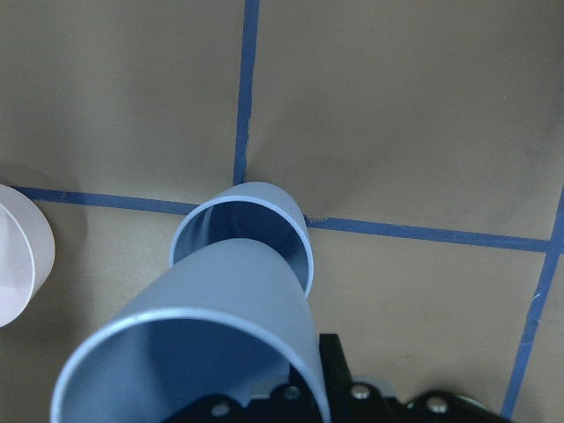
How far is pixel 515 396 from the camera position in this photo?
1.124ft

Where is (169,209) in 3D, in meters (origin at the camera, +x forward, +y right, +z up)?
(0.321, -0.089, 0.002)

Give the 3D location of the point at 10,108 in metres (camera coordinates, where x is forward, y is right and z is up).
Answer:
(0.309, -0.208, 0.078)

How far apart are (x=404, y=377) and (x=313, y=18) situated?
0.29 metres

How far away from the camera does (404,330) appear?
1.095ft

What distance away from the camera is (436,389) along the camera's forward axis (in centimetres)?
34.5

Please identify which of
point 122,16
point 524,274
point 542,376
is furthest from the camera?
point 542,376

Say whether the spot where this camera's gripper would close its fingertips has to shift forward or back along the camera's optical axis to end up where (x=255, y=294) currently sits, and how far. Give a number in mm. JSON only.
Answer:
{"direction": "back", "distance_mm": 24}

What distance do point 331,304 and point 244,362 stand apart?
15.3 cm

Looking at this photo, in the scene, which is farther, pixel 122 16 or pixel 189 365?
pixel 122 16

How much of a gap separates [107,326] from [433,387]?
1.019 feet

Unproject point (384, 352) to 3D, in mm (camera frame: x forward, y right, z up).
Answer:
(340, 84, -117)

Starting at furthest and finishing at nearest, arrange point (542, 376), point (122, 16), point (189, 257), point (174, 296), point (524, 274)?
point (542, 376) → point (524, 274) → point (122, 16) → point (189, 257) → point (174, 296)

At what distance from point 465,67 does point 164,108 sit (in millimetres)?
215

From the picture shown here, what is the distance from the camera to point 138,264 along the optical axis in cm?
33.5

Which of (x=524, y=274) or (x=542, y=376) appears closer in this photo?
(x=524, y=274)

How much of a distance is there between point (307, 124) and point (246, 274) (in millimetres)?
172

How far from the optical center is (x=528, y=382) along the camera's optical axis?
339 mm

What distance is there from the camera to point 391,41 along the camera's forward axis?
0.28 meters

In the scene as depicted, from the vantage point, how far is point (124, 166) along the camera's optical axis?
31.5 cm

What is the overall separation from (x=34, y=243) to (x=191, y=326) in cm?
17.0

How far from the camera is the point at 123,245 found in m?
0.33

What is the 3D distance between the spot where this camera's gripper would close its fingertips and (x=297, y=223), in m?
0.08

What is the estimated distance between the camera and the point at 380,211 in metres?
0.31

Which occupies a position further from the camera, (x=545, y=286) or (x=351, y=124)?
(x=545, y=286)

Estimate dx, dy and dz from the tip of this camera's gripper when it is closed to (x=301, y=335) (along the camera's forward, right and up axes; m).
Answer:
(-0.026, -0.006, 0.017)

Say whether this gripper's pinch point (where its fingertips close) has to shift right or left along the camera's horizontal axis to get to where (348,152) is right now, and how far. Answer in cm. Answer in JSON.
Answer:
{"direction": "right", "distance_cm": 3.6}
